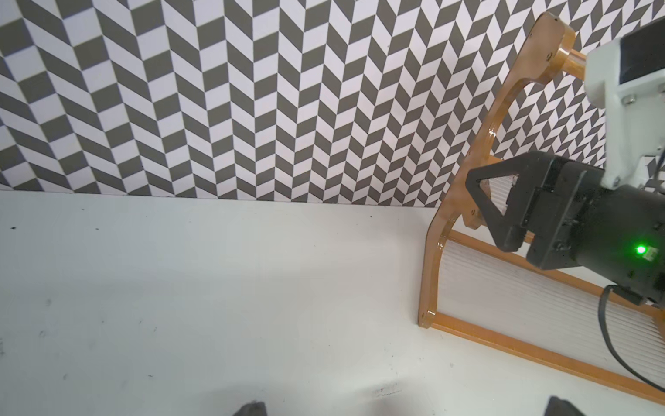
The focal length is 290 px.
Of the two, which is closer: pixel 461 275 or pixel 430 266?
pixel 430 266

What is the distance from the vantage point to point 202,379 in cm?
29.1

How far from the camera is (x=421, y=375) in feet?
1.021

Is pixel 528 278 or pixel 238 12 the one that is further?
pixel 528 278

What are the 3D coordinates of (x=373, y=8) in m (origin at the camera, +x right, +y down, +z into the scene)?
(0.052, -0.211, 0.355)

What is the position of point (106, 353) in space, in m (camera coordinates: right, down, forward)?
(-0.201, 0.126, 0.300)

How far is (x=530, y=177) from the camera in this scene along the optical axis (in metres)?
0.177

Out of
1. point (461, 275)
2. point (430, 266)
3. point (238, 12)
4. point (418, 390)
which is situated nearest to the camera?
point (418, 390)

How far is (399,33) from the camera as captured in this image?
14.75 inches

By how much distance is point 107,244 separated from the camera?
15.10 inches

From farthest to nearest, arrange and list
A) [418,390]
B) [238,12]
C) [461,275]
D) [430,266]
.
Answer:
[461,275], [430,266], [238,12], [418,390]

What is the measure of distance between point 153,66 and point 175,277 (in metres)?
0.212

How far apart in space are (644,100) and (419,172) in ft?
1.195

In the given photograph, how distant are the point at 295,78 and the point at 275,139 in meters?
0.083

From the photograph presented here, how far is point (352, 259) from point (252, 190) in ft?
0.610

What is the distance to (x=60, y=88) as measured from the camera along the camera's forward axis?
0.370 metres

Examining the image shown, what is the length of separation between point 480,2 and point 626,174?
0.300 metres

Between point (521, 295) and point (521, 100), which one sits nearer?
point (521, 295)

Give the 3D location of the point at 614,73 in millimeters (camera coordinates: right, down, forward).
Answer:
(177, -81, 163)

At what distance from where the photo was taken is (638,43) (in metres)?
0.156

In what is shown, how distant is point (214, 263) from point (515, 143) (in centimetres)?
53.6

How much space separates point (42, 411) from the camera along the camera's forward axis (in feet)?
0.871

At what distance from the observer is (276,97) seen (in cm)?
40.4
